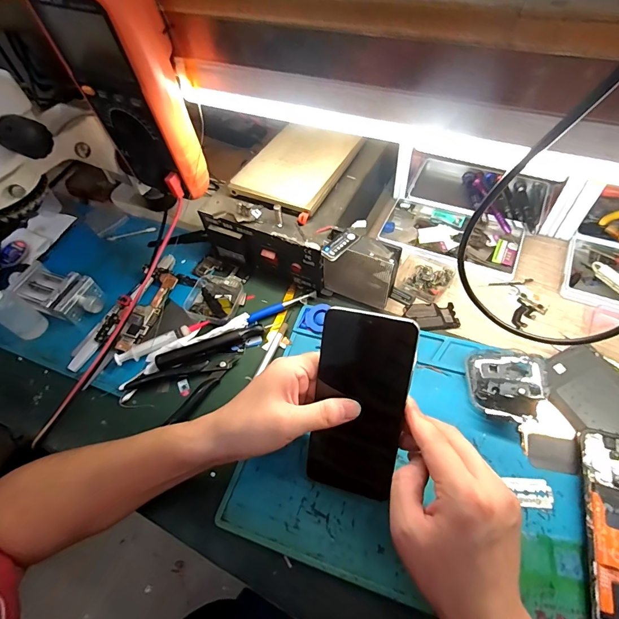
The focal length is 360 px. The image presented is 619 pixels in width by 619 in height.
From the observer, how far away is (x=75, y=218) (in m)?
0.582

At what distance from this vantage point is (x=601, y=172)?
15.85 inches

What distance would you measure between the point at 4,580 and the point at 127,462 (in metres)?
0.126

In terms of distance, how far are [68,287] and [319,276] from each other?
0.320 meters

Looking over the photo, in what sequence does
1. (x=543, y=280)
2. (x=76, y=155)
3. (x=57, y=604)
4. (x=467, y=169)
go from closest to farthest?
(x=76, y=155)
(x=543, y=280)
(x=467, y=169)
(x=57, y=604)

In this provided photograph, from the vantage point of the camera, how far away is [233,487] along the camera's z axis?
13.36 inches

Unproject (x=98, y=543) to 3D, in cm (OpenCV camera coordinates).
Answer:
(-57.2, 63.5, 98.7)

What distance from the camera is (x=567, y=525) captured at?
11.84 inches

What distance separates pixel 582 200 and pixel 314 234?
1.060 feet

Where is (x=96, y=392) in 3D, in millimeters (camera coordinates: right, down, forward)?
(-238, 93, 406)

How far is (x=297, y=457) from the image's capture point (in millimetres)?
349

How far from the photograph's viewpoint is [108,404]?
400 millimetres

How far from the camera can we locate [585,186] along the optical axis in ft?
1.376

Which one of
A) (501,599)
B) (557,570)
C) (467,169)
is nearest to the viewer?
(501,599)

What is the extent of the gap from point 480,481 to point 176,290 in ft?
1.310

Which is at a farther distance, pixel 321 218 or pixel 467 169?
pixel 467 169

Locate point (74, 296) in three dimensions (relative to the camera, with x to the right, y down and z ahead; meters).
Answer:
(-0.291, -0.016, 0.451)

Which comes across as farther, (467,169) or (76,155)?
(467,169)

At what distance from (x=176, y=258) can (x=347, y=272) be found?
9.97 inches

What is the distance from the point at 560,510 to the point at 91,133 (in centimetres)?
59.3

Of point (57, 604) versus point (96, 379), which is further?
point (57, 604)

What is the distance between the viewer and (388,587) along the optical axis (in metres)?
0.287

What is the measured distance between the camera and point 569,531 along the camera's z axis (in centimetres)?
29.8
